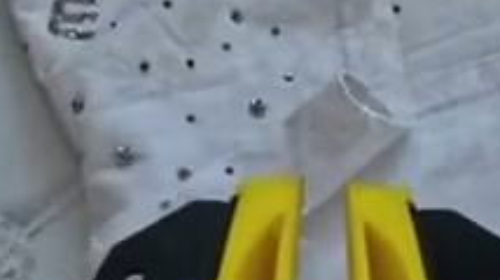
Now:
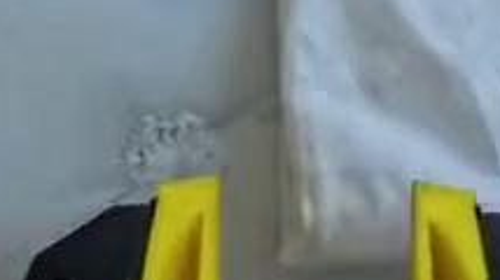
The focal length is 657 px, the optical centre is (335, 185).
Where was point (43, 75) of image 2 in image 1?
out of view
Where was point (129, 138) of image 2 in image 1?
out of view
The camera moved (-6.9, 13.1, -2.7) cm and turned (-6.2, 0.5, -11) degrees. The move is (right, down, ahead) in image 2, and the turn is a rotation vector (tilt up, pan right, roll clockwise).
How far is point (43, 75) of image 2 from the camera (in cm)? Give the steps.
Same point in image 1: out of view, so can't triangulate
Depth by eye ≈ 19.8 cm
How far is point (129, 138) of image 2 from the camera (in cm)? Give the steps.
Same point in image 1: out of view, so can't triangulate
Depth by eye ≈ 20.5 cm
